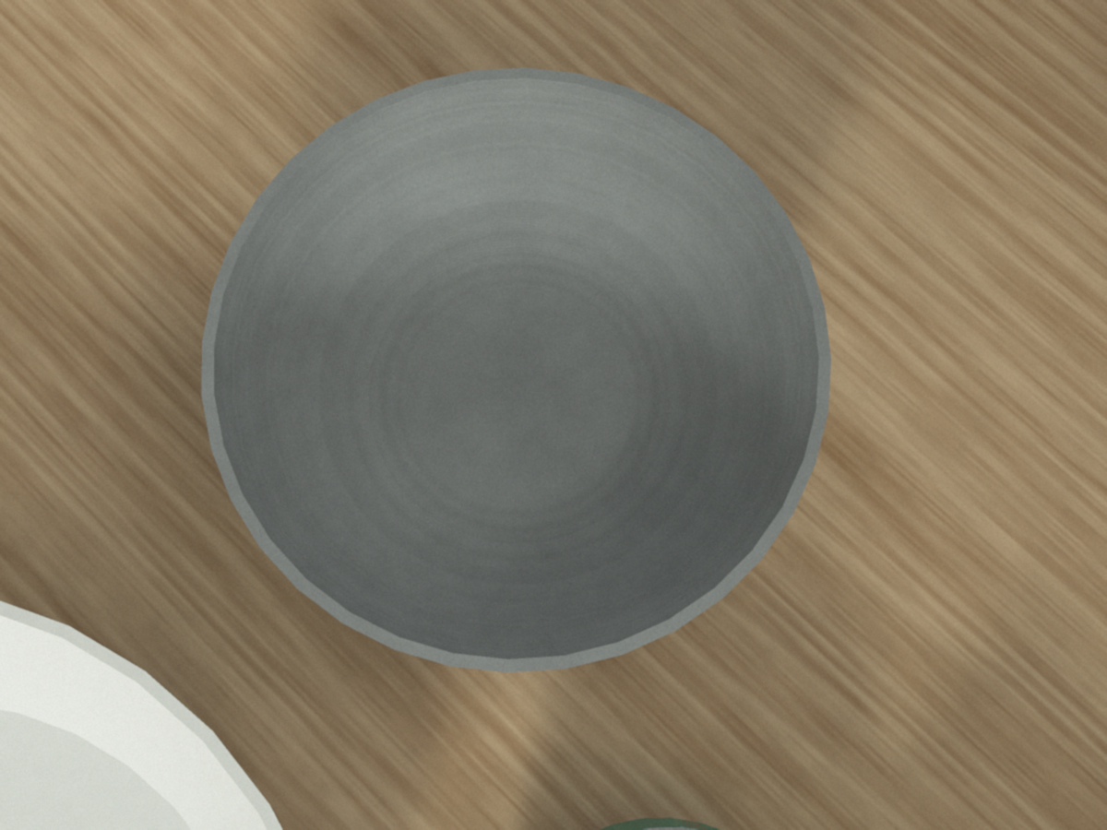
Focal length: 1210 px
Query: What is the distance between the camera and pixel [779, 194]? Tell me briefly.
Result: Approximately 355 mm.
Query: What is the distance between the camera and the bowl seen at [516, 370]? Tell me briefly.
Result: Approximately 337 mm.
Query: What is the distance between the camera and pixel [812, 405]? Tell me briefly.
Result: Approximately 294 mm.
Query: What is the distance between the camera and pixel [517, 529]? Tell me briefly.
Result: Approximately 325 mm.
